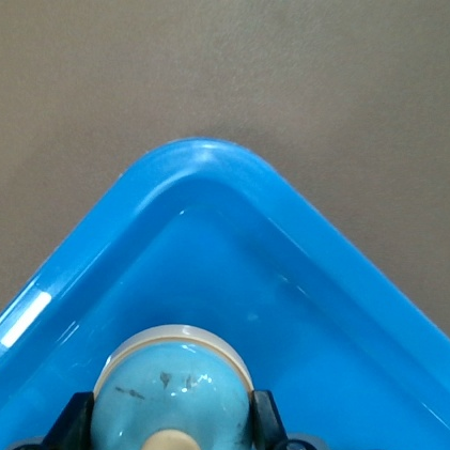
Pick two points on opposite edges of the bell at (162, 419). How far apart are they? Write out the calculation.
Real size ≈ 5.3 cm
Endpoints: (92, 419), (250, 419)
Size in the image = 250 − 92 = 158 px
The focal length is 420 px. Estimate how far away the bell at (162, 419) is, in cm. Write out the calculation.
Distance from the camera = focal length × real size / size in the image = 420 × 5.3 / 158 = 14.1 cm
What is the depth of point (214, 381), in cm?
13.6
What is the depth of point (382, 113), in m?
0.178
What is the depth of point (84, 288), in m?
0.162
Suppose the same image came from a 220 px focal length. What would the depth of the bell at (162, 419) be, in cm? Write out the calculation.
Distance from the camera = focal length × real size / size in the image = 220 × 5.3 / 158 = 7.4 cm
